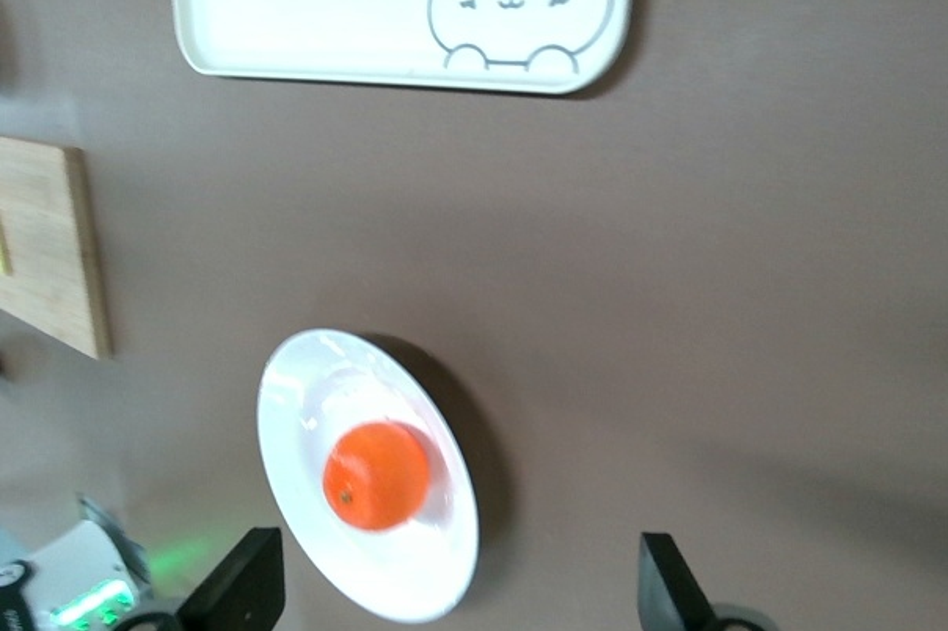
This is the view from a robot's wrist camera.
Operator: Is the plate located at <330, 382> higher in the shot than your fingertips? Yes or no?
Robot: Yes.
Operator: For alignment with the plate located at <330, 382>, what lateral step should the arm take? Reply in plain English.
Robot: The horizontal offset in the image from the tool tip to the plate located at <330, 382> is 4.7 inches to the left.
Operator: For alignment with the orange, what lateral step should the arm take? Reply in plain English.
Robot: The horizontal offset in the image from the tool tip to the orange is 2.8 inches to the left.
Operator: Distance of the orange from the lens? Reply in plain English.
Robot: Along the camera's viewing axis, the orange is 15.7 inches out.
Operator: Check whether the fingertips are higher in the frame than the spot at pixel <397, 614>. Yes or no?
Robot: Yes.
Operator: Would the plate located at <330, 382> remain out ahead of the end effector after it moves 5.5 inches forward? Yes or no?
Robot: Yes
